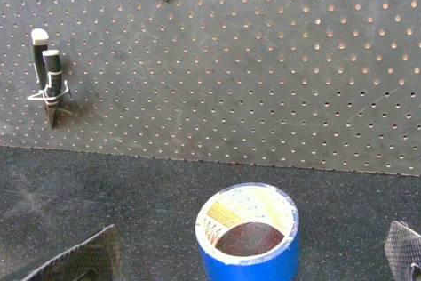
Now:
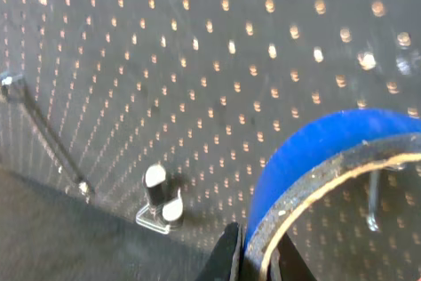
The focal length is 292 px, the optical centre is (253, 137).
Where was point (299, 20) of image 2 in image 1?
out of view
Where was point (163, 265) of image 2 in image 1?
[54, 165]
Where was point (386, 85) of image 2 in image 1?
out of view
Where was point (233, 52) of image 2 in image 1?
out of view
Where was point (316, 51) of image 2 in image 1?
out of view
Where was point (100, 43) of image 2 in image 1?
out of view
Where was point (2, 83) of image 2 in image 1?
out of view
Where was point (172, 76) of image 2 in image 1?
out of view
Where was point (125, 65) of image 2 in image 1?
out of view
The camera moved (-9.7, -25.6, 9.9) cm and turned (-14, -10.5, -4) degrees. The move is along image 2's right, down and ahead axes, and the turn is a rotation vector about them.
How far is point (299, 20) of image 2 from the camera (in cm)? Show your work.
In image 1: out of view, so can't triangulate
Depth ≈ 15.8 cm
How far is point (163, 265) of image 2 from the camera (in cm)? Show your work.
In image 1: (54, 165)
Lens distortion: small
With the camera's turn undone = (54, 165) rotated by (14, 10.5, 4) degrees = (124, 83)
Parallax in y = 83 - 265 = -182 px
Pixels from centre = 83 - 137 = -54 px
Depth = (focal length · move down - pixels from centre · move ahead) / parallax = (292 · (-25.6) - (-54) · 9.9) / (-182) = (-7475.2 - (-534.6)) / (-182) = -6940.6 / (-182) = 38.1 cm
